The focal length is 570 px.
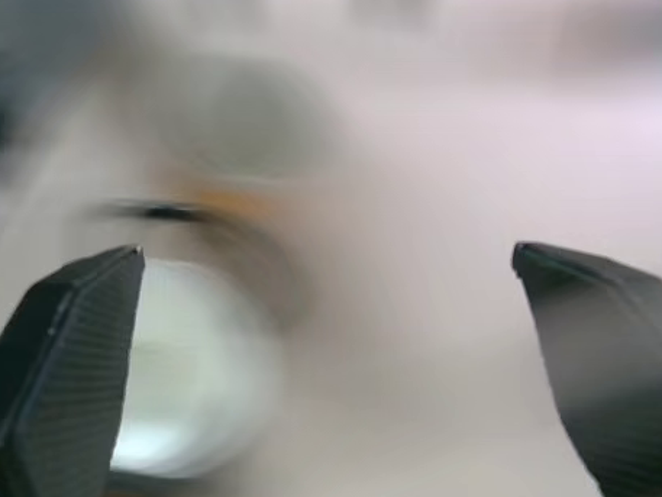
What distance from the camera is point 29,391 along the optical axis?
0.058 m

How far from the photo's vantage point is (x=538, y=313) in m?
0.099

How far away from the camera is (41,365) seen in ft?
0.199

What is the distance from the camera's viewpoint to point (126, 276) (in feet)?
0.296

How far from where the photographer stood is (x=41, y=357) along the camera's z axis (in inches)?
2.41

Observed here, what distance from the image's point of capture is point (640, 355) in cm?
7.3

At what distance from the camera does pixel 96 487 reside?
7.6 cm

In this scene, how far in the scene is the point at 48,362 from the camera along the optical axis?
6.2 centimetres

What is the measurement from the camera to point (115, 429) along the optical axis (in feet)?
0.278
